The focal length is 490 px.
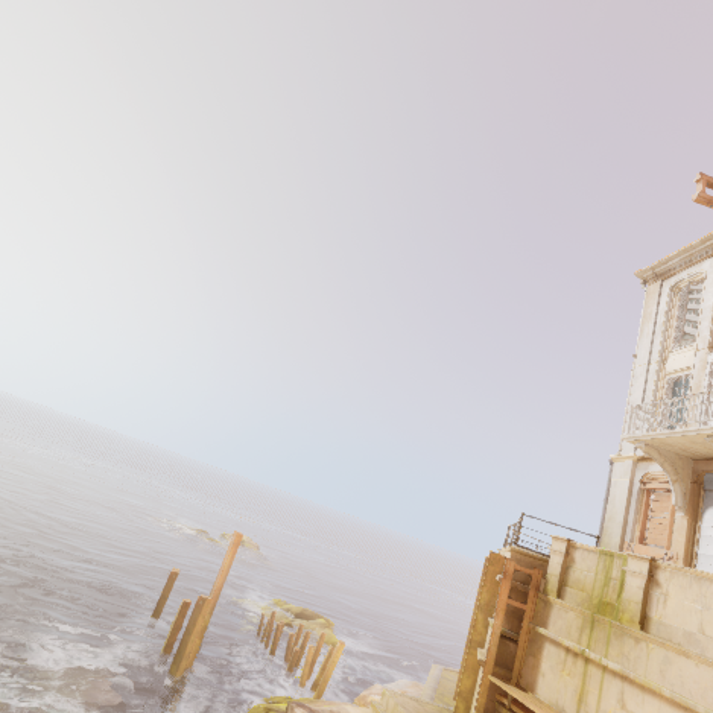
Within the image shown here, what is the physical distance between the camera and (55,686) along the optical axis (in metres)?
14.2

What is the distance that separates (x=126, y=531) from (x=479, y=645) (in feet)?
126

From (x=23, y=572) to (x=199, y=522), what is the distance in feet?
151

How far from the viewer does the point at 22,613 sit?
1918cm

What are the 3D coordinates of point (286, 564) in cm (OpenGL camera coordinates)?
(-879, -2528, -5831)

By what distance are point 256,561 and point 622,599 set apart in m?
45.3

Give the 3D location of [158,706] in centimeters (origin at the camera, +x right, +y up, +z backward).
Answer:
(-695, -1218, -1637)

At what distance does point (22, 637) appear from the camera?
1726 cm

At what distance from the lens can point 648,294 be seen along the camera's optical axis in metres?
21.9

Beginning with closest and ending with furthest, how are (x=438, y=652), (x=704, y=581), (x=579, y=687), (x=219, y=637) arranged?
(x=704, y=581)
(x=579, y=687)
(x=219, y=637)
(x=438, y=652)

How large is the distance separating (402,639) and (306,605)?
28.2 ft

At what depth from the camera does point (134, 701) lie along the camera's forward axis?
1605cm

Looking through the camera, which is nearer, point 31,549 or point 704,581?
point 704,581

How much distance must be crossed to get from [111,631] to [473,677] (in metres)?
15.8

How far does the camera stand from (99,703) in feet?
45.9

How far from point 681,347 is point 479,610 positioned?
12484mm

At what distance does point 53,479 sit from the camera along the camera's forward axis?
57302mm

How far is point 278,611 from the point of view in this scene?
96.8ft

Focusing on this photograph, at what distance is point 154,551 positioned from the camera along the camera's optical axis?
39372mm

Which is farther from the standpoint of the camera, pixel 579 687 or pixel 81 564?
pixel 81 564

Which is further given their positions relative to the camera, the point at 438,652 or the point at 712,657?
the point at 438,652

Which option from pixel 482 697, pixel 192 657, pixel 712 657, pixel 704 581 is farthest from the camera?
pixel 192 657

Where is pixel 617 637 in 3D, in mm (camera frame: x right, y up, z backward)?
(5678, -6209, -11208)
